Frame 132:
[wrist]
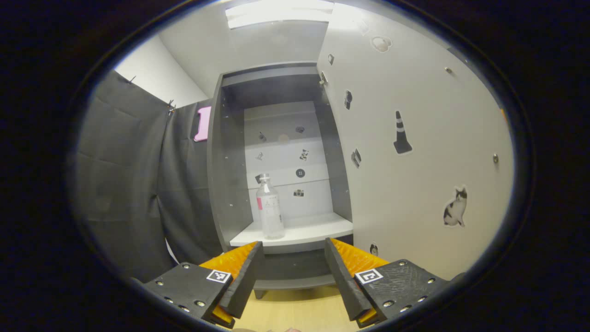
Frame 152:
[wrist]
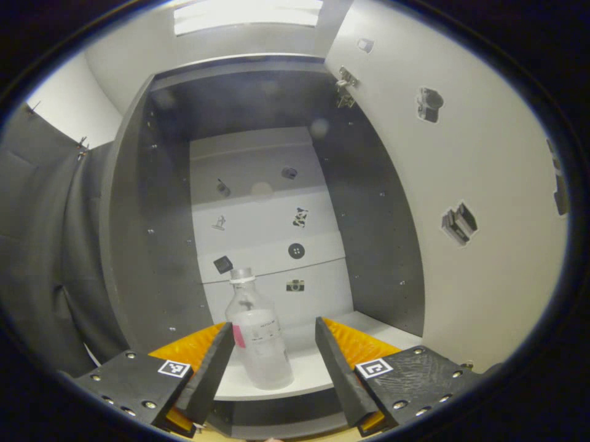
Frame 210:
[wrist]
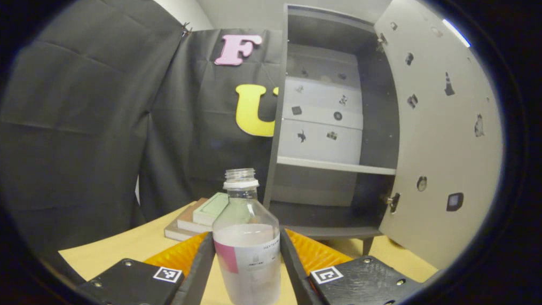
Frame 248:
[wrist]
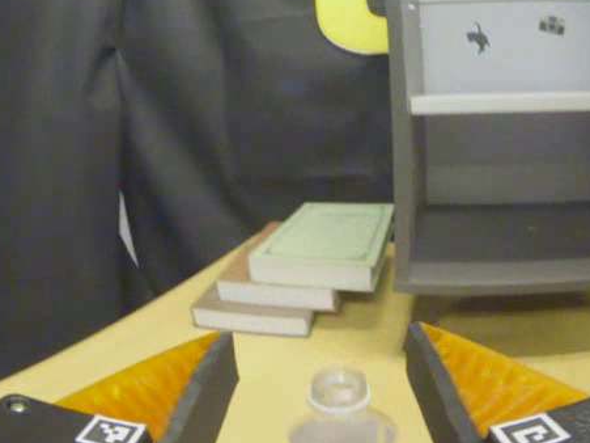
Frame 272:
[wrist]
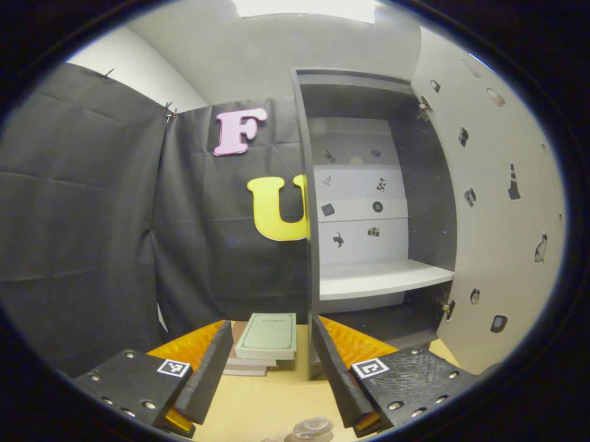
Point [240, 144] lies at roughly 37 inches from the camera.
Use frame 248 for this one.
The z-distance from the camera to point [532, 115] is 23 inches.
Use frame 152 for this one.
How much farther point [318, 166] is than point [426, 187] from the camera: 14 inches.
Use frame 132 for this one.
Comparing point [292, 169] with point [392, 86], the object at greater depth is point [292, 169].
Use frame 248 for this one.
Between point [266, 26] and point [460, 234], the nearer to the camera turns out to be point [460, 234].
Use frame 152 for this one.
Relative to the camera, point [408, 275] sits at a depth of 11 inches.
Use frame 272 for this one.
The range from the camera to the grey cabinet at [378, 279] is 18 inches.
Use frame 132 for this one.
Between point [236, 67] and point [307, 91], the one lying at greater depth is point [236, 67].
